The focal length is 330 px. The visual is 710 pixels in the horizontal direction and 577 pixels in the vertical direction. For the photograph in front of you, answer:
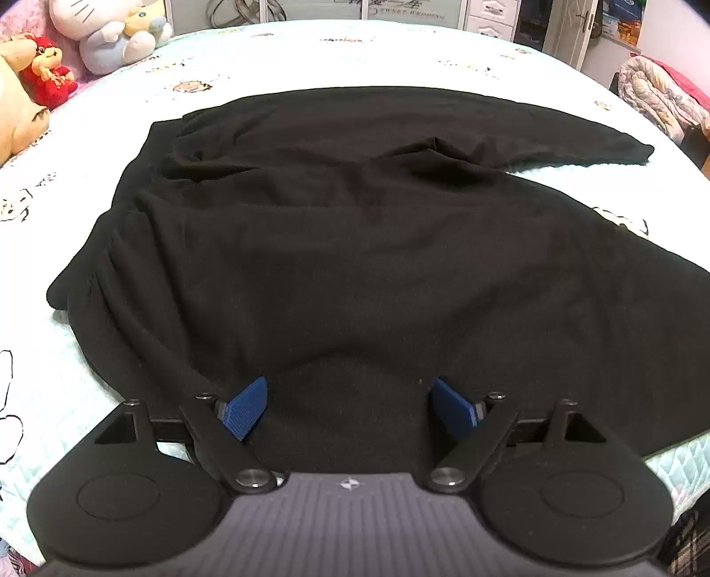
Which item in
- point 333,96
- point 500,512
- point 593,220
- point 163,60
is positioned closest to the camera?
point 500,512

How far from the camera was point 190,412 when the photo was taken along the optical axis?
0.281 feet

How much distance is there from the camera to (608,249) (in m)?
0.194

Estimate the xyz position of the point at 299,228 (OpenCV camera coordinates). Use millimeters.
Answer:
(-30, -45, 198)

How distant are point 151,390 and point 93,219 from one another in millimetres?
196

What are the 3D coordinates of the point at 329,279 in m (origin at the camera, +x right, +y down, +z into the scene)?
(-0.010, -0.012, 0.177)

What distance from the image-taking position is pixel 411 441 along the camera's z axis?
0.133 m

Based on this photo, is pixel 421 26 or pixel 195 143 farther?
pixel 421 26

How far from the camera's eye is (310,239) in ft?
0.631

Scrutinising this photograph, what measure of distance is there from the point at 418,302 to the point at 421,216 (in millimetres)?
69

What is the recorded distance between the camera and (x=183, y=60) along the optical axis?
0.609m

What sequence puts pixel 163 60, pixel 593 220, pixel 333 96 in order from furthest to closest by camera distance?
1. pixel 163 60
2. pixel 333 96
3. pixel 593 220

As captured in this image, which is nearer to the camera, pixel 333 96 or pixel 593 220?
pixel 593 220

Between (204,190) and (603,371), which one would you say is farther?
(204,190)

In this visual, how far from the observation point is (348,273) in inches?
7.07

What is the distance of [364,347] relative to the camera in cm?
15.7

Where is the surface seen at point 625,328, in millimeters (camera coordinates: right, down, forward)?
(185, 17, 162)

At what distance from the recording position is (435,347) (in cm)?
15.7

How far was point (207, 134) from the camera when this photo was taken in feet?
0.903

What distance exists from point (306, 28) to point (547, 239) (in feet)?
3.712

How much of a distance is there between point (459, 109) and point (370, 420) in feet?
1.254

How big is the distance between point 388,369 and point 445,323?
0.130 feet

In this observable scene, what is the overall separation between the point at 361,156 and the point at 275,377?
0.182 metres
